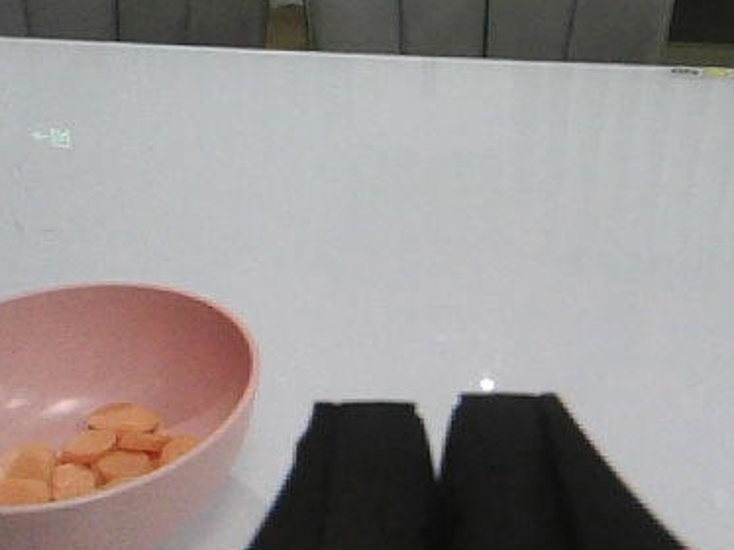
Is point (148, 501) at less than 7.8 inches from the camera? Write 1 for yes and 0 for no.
0

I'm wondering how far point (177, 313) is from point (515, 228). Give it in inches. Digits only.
10

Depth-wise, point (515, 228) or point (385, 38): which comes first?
point (515, 228)

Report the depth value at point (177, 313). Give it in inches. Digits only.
16

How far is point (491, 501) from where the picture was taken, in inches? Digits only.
4

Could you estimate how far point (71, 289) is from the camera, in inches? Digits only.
16

